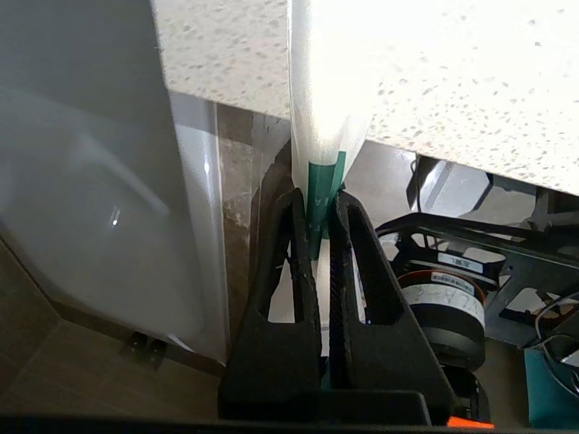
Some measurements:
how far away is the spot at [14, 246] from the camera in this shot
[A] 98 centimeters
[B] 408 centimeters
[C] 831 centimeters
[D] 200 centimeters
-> [A]
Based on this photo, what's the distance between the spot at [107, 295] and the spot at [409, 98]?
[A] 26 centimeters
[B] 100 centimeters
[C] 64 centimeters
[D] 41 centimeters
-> [B]
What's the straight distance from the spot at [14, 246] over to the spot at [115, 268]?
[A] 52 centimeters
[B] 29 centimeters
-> [B]
